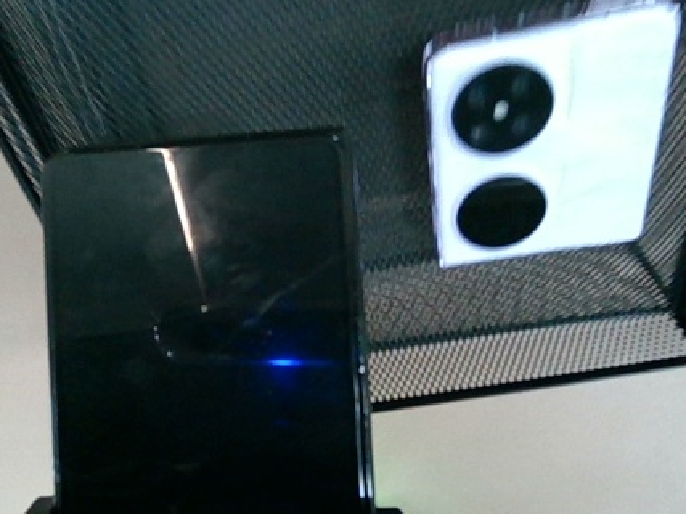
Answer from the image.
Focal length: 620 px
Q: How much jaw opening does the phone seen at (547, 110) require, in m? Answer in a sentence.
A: Edge to edge, the phone seen at (547, 110) spans 0.077 m.
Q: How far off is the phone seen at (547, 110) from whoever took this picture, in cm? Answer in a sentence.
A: The range from the camera to the phone seen at (547, 110) is 20.4 cm.
